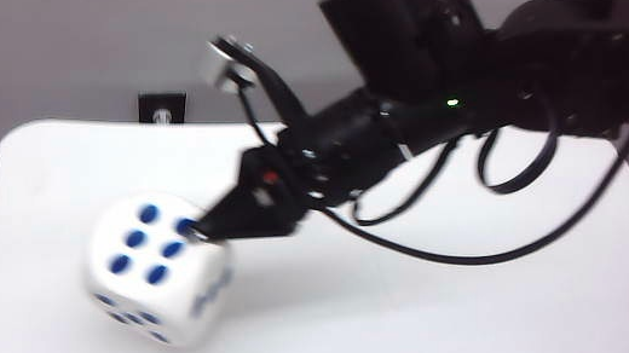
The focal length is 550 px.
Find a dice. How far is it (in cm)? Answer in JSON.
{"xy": [160, 281], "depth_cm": 34.0}
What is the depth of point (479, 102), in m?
0.296
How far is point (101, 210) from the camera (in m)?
0.514
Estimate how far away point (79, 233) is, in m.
0.495
